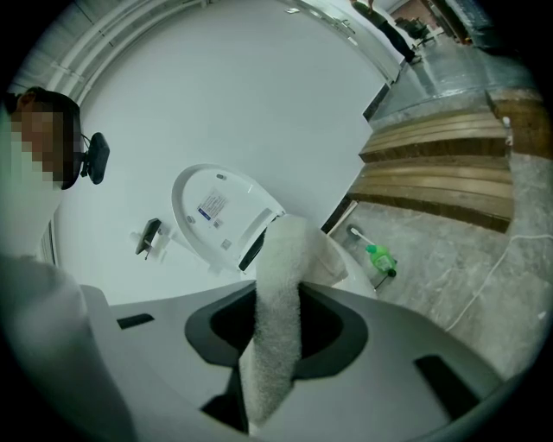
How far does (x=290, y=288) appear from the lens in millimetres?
82

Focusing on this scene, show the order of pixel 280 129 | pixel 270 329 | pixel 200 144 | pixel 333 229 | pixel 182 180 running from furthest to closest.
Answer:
1. pixel 333 229
2. pixel 280 129
3. pixel 200 144
4. pixel 182 180
5. pixel 270 329

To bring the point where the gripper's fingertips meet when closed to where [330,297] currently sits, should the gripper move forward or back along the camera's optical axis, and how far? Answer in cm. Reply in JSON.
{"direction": "back", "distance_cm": 3.7}

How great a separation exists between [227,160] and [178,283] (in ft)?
3.184

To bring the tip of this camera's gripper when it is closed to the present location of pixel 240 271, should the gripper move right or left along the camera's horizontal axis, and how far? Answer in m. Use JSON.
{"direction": "left", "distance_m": 0.181}

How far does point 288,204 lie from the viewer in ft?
2.867

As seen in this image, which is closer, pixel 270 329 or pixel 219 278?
pixel 270 329

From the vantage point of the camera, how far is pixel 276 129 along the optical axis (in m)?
0.761

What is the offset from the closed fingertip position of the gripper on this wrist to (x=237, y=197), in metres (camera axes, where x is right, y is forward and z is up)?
(-0.194, 0.510, 0.157)

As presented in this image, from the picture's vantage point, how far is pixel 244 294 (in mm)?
74

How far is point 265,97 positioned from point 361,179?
0.922 m

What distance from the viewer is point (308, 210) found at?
918 mm

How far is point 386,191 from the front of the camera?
0.655m

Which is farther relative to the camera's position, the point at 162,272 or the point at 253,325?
the point at 162,272

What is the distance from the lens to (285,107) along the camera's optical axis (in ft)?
2.427

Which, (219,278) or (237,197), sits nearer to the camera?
(237,197)

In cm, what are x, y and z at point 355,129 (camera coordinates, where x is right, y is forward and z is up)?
(64.9, 88.2, 74.7)

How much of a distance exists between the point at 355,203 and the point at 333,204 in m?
0.174

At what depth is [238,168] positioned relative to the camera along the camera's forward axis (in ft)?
2.489

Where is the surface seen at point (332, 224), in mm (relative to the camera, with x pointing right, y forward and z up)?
(419, 974, -50)

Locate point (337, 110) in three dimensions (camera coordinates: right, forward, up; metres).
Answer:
(0.473, 0.818, 0.872)

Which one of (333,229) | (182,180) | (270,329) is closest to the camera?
(270,329)

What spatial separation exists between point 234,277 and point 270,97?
51.40 inches

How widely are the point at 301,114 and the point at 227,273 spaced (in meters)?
1.252

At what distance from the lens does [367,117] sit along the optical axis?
883mm

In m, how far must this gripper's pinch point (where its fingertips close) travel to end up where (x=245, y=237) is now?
0.547

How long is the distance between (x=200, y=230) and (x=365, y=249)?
0.900 meters
